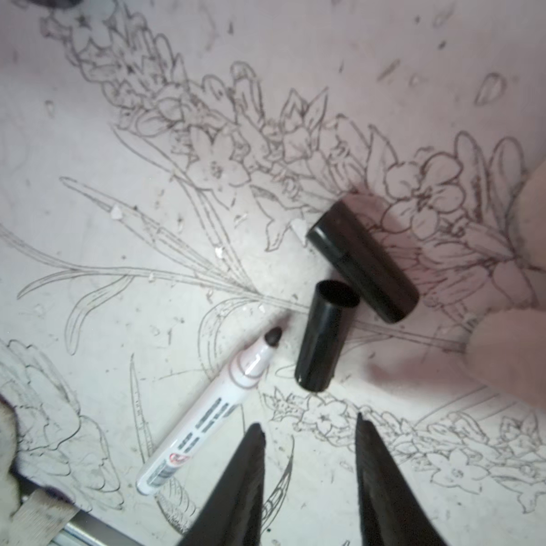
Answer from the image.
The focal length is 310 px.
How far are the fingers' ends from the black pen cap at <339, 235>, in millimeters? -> 60
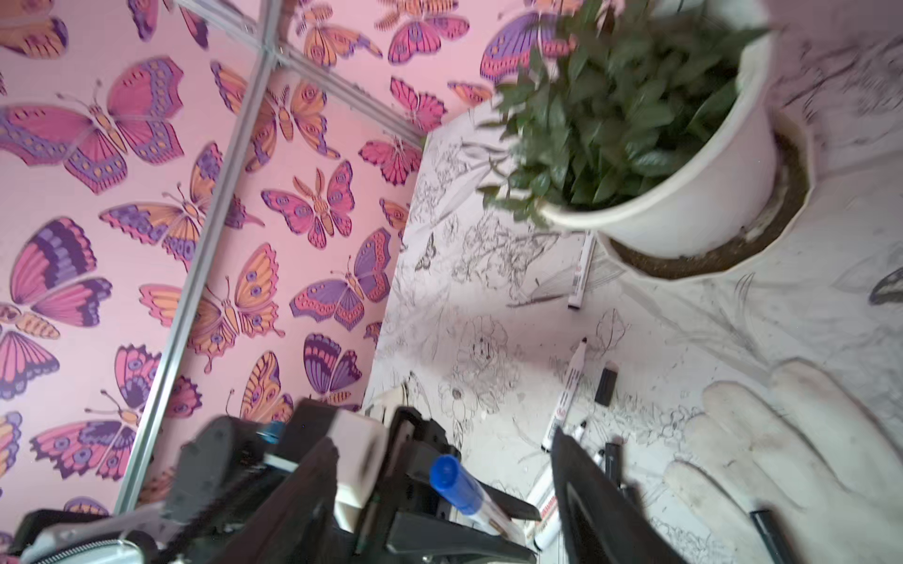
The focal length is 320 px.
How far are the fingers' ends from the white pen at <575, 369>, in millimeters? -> 294
